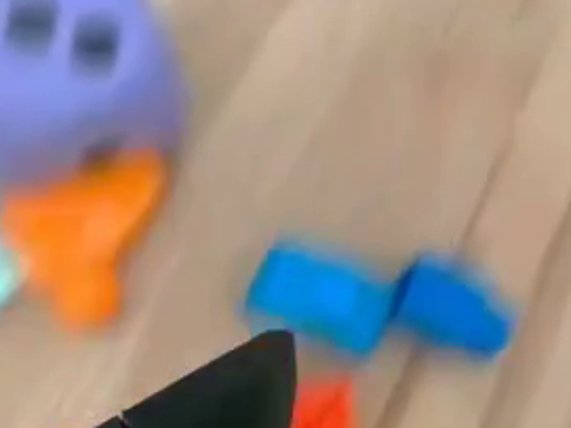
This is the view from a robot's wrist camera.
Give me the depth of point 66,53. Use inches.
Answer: 10.5 inches
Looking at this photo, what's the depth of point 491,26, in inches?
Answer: 15.5 inches
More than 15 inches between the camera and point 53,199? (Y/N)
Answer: N
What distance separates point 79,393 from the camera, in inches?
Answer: 12.3 inches
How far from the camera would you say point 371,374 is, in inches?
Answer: 13.0 inches
